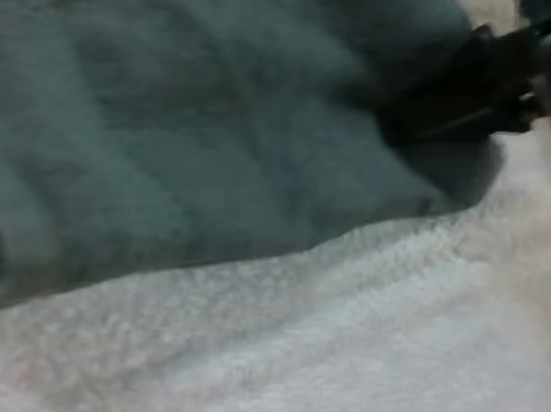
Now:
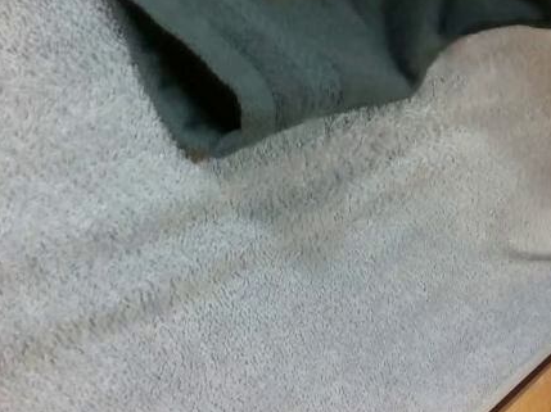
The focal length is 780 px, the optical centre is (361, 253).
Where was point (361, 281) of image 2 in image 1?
[436, 379]
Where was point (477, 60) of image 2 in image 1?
out of view
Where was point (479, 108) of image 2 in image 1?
out of view
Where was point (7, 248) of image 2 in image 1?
[133, 324]
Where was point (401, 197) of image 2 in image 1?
[477, 300]
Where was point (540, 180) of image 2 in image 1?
out of view
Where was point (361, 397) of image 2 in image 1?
out of view
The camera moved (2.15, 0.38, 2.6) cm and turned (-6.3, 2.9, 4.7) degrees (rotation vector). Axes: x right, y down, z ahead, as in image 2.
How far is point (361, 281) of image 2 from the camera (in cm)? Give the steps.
In image 1: (436, 379)
Lens distortion: small
Without the rotation = (436, 379) rotated by (6.3, -2.9, -4.7) degrees = (402, 287)
Shift in x = 402 - 361 = 41 px
Pixels from centre = 402 - 361 = 41 px
Depth = (focal length * move right - pixels from centre * move ahead) / shift = (780 * 2.15 - 41 * 2.6) / 41 = (1677 - 106.6) / 41 = 1570.4 / 41 = 38.3 cm
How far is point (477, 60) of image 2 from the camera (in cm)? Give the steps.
In image 1: out of view, so can't triangulate
Estimated depth ≈ 48.1 cm
